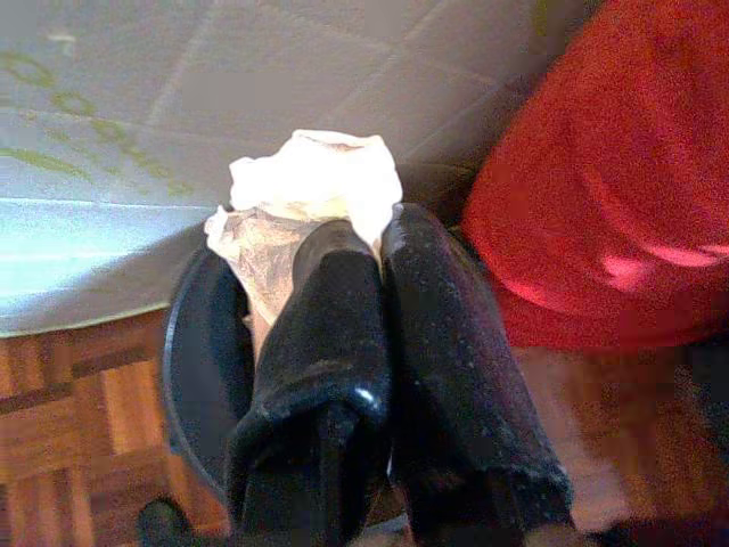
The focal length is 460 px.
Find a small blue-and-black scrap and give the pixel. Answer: I can't answer that: there isn't a small blue-and-black scrap in the photo.
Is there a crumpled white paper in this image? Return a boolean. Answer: true
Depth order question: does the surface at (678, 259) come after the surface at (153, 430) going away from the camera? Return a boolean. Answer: false
